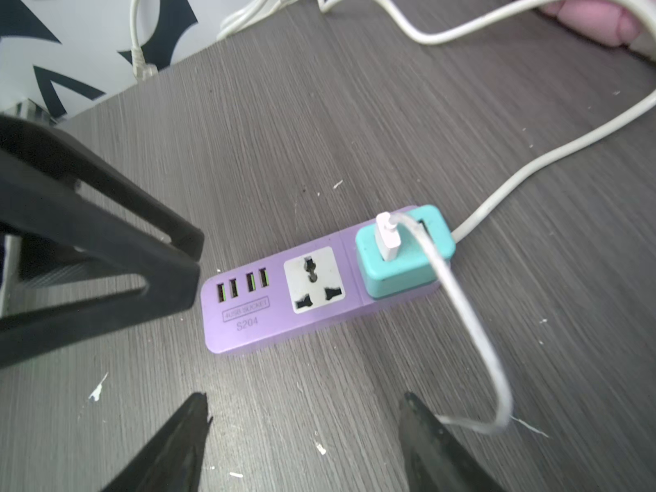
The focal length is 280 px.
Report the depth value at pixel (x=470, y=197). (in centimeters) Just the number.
20.7
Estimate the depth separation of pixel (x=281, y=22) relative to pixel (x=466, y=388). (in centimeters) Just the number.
14.7
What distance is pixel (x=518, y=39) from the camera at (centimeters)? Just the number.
24.6
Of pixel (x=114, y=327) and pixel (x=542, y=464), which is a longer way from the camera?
pixel (x=542, y=464)
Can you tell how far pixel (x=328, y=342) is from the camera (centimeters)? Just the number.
18.8
